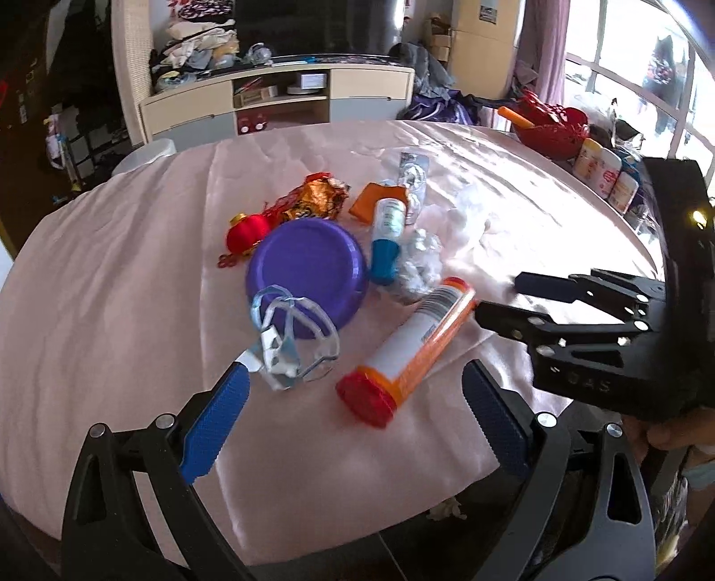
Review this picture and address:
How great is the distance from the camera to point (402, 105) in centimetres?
132.9

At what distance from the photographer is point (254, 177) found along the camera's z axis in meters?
0.277

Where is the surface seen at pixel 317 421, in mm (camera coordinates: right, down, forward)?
(-20, 66, 123)

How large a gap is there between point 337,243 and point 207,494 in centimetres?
15.3

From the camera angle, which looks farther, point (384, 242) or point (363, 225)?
point (363, 225)

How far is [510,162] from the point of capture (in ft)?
1.249

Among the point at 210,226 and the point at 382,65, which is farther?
the point at 382,65

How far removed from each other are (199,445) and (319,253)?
11.5cm

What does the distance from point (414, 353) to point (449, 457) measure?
2.31 inches

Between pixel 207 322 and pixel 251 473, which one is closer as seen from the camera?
pixel 251 473

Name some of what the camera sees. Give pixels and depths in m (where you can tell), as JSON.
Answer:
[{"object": "creased foil wrapper", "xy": [312, 199], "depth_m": 0.193}, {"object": "table", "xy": [111, 291]}]

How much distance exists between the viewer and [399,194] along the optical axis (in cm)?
19.8

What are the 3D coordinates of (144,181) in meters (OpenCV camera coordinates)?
(-0.309, -0.154, 0.286)

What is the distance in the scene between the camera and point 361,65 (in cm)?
108.9

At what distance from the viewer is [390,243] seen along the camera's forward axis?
0.159 meters

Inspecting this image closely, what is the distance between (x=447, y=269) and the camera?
200 millimetres

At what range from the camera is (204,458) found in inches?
2.50

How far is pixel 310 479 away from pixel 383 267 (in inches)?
4.67
